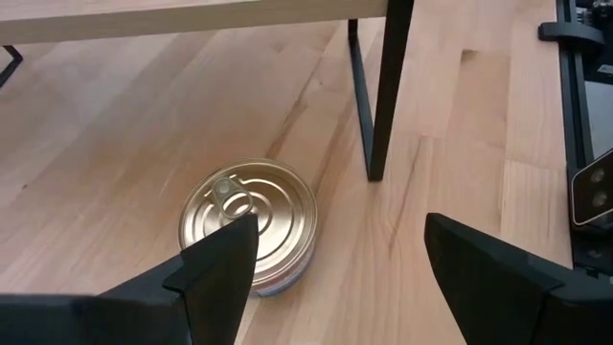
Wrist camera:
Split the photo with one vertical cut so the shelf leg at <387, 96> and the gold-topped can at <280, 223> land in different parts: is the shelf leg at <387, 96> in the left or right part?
right
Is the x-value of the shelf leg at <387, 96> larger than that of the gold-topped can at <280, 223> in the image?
yes
